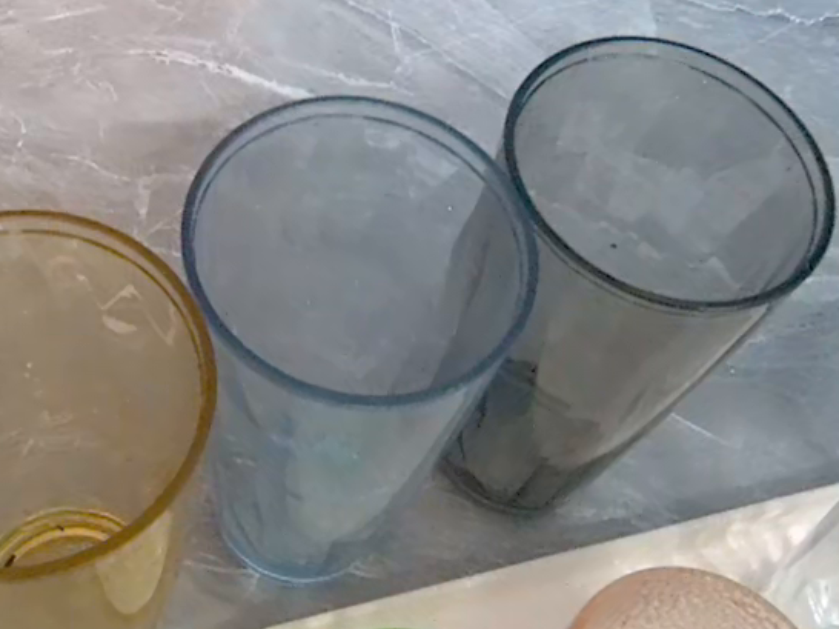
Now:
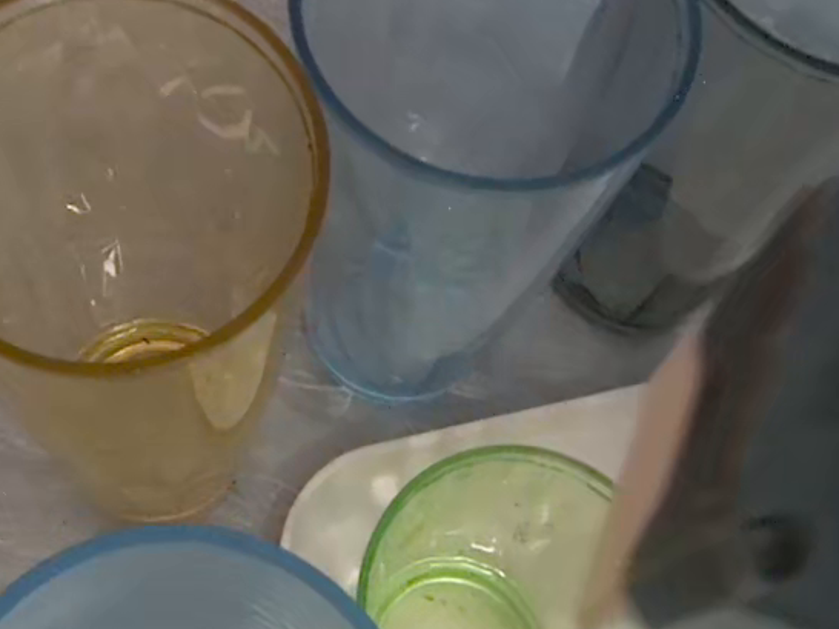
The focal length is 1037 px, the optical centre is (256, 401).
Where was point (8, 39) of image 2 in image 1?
out of view
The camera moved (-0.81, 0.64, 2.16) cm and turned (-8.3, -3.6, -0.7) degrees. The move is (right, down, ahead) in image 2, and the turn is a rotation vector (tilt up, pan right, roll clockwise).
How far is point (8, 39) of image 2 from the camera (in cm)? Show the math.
In image 1: out of view, so can't triangulate
Depth by eye ≈ 20.9 cm
